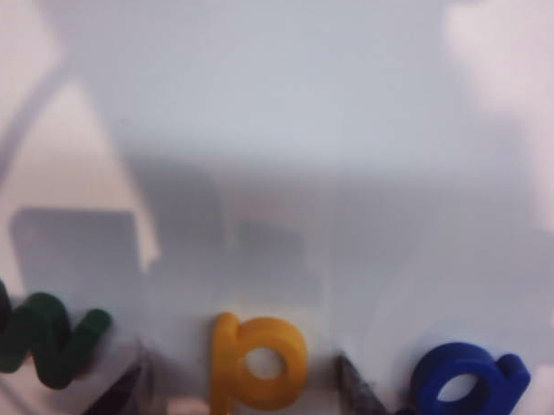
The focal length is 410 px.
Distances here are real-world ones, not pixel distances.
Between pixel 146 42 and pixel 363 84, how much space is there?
1.61 inches

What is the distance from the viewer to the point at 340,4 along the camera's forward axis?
0.07m

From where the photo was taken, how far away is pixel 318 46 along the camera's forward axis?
74mm

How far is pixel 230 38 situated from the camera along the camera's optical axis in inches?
2.96

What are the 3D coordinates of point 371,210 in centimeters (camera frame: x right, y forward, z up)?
(2.0, 8.6, -0.1)

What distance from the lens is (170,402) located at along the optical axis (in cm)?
11.1

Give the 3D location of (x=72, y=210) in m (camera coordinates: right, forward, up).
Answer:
(-0.045, 0.092, -0.001)

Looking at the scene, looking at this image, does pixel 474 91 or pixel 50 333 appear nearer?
pixel 474 91

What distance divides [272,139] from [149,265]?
1.63 inches

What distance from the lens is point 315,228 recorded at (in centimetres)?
8.8

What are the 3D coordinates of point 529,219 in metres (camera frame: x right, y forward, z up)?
(0.051, 0.083, -0.002)

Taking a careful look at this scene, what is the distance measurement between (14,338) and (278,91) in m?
0.09

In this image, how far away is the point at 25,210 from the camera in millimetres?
93

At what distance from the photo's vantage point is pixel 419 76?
2.94 inches

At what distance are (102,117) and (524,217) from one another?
0.09 meters

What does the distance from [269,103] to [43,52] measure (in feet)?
0.14

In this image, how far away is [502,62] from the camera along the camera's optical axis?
73mm

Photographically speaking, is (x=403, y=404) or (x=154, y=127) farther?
(x=403, y=404)

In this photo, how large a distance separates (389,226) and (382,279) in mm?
13

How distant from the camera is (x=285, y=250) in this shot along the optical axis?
0.09 m

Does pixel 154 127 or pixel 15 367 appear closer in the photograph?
pixel 154 127
